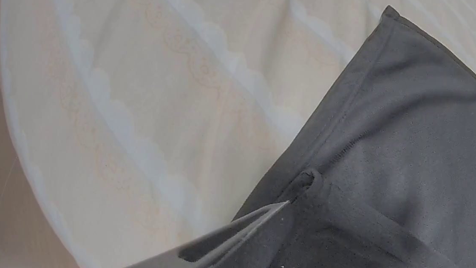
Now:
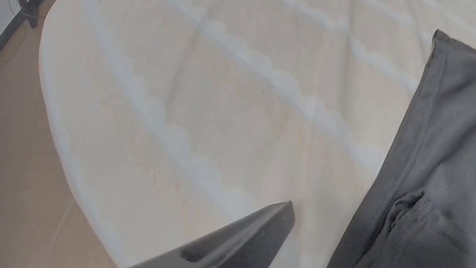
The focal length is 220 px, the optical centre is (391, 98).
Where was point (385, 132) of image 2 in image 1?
[308, 99]
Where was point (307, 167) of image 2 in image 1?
[218, 125]
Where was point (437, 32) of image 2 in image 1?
[388, 9]
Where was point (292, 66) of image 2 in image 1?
[223, 19]
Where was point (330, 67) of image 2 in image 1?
[262, 25]
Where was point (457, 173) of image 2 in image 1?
[378, 152]
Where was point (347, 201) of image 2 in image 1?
[254, 165]
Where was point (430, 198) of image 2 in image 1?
[343, 173]
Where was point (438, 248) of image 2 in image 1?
[344, 225]
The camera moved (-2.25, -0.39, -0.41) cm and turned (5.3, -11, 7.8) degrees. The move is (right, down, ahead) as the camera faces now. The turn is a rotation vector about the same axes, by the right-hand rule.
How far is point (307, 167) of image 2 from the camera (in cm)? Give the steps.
Match in image 1: (218, 125)
Lens distortion: too large to triangulate
Depth by eye ≈ 12.1 cm
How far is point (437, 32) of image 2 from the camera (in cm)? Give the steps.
Match in image 1: (388, 9)
Lens distortion: too large to triangulate
Depth by eye ≈ 24.2 cm
